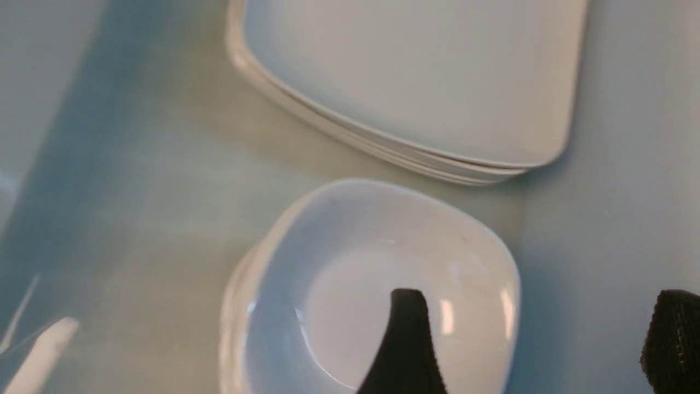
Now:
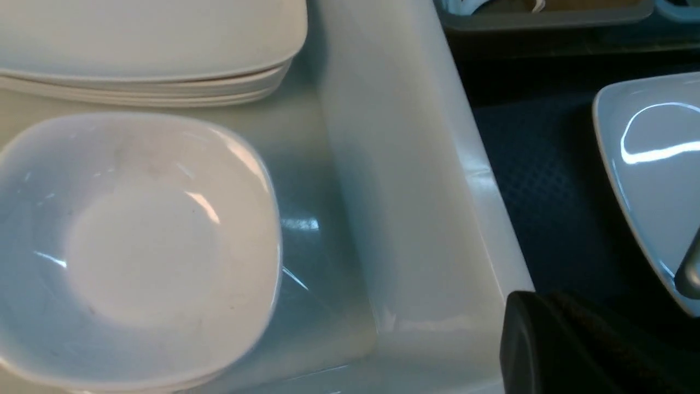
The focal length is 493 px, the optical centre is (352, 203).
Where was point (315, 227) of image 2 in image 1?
hidden
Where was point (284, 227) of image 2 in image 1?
hidden
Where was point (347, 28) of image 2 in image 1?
[599, 156]
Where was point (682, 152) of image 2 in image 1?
out of view
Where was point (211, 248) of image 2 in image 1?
hidden
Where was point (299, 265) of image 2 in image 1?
hidden
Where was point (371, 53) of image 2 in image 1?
[626, 196]
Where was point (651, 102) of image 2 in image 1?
out of view
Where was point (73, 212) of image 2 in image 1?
[323, 261]
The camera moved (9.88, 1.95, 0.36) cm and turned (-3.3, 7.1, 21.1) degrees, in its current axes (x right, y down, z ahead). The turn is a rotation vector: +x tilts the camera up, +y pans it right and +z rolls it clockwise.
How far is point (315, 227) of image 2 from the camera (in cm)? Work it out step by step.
Same point in image 1: hidden, so can't triangulate
Depth ≈ 36.4 cm
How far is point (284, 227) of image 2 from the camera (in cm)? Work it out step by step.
Same point in image 1: hidden, so can't triangulate
Depth ≈ 35.8 cm
